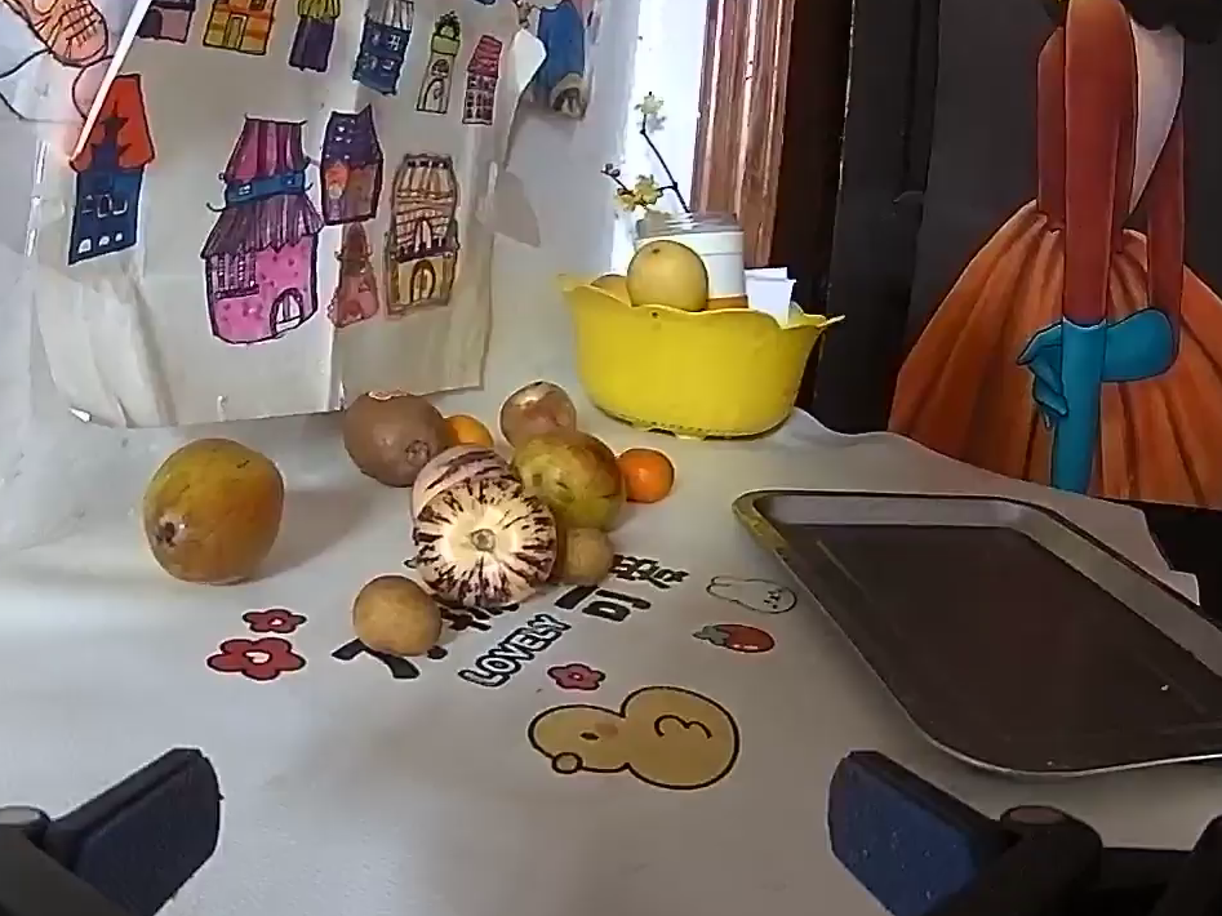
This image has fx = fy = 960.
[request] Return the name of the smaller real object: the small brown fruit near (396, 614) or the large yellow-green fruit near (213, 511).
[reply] The small brown fruit.
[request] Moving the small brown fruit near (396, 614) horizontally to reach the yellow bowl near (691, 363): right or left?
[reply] Right.
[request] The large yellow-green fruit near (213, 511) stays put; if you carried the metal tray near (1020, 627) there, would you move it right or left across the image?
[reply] Left.
